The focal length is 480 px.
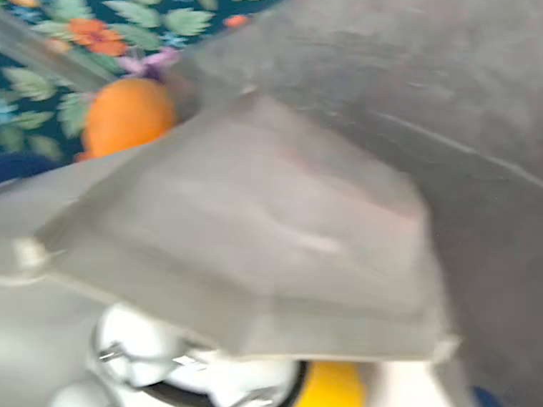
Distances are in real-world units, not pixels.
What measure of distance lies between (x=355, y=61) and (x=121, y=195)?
324 millimetres

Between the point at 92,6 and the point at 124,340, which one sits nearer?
the point at 124,340

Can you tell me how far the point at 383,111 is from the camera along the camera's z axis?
1.383ft

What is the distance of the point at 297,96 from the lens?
51.4 centimetres

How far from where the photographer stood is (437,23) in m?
0.41

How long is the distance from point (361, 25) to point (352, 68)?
49 mm

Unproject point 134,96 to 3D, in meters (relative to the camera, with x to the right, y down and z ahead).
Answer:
(-0.161, -0.124, 0.614)

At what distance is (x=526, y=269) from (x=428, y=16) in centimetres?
23.8

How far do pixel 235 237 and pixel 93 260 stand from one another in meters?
0.06

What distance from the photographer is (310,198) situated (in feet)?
0.81

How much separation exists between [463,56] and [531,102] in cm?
7.7

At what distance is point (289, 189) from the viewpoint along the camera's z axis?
0.25 metres

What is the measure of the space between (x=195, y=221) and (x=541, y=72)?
0.898 ft

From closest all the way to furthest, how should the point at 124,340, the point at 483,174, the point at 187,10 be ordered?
the point at 124,340, the point at 483,174, the point at 187,10

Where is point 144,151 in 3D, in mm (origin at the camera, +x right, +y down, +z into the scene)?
(-58, -24, 239)

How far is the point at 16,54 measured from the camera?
2.710 feet

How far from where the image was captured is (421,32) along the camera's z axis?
0.42 meters

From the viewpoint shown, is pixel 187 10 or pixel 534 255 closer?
pixel 534 255

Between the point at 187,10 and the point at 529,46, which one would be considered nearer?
the point at 529,46

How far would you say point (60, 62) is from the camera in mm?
868

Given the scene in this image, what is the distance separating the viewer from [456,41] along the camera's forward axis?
1.278 feet

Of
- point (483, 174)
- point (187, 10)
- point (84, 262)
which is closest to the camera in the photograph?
point (84, 262)

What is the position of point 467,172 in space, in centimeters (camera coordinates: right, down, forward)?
(14.9, -2.2, 34.4)
